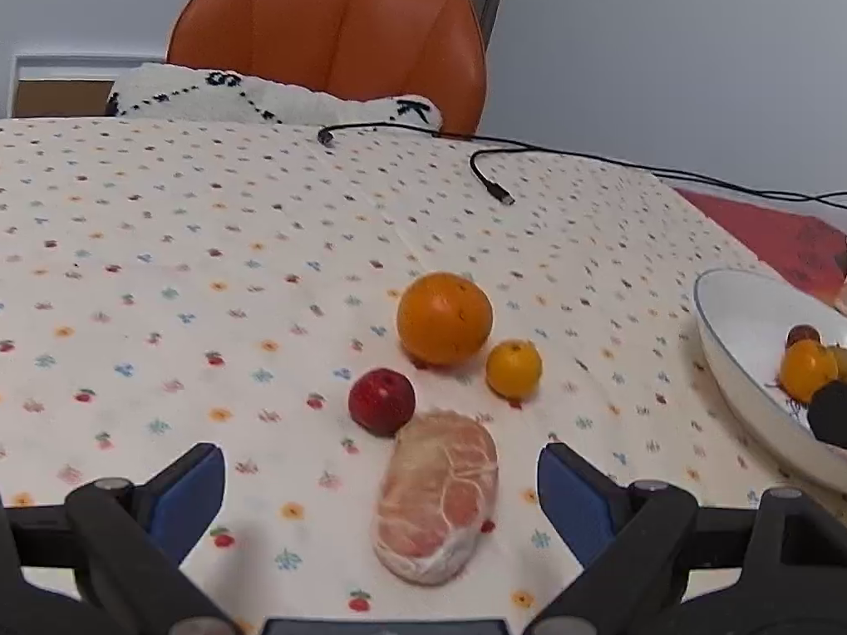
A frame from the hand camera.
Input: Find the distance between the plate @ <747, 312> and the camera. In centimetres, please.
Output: The camera is 36.4cm from the plate @ <747, 312>.
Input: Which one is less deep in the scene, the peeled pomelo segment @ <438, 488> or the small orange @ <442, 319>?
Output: The peeled pomelo segment sits closer.
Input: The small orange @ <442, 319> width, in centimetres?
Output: My estimate is 4.2cm.
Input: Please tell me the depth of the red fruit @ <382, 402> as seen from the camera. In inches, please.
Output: It's about 9.0in away.
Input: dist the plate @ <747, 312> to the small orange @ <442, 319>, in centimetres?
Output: Straight line: 24.2cm.
